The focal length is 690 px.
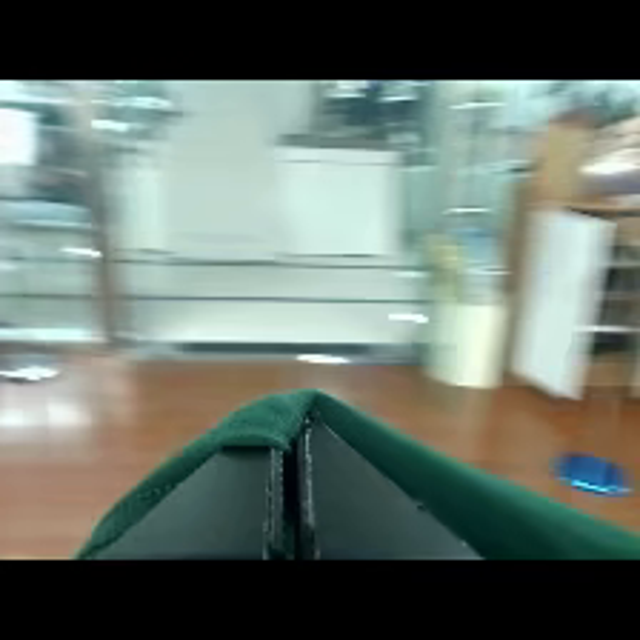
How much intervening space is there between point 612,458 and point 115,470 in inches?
34.64

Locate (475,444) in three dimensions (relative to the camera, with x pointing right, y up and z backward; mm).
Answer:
(328, -210, -1271)

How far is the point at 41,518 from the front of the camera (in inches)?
40.73

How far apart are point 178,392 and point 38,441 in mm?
293

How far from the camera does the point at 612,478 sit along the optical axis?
118.6 centimetres

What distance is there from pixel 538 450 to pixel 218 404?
61.4 cm

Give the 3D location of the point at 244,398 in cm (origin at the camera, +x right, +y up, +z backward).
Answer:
(-11.0, -13.7, -139.5)

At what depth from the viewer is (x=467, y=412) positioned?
4.524 feet

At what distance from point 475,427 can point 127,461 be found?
655mm

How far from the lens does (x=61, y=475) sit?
3.714 ft

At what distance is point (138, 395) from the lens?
1.386m

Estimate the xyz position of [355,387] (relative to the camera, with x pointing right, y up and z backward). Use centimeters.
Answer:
(12.2, -11.9, -146.1)

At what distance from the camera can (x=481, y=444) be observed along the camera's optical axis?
1.272m

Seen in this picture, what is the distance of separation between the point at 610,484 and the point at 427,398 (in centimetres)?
38.9

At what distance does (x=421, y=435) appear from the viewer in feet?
4.236

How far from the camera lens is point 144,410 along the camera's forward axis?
4.392 ft

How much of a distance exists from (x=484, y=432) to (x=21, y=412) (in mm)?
884

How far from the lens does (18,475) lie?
1.128 metres
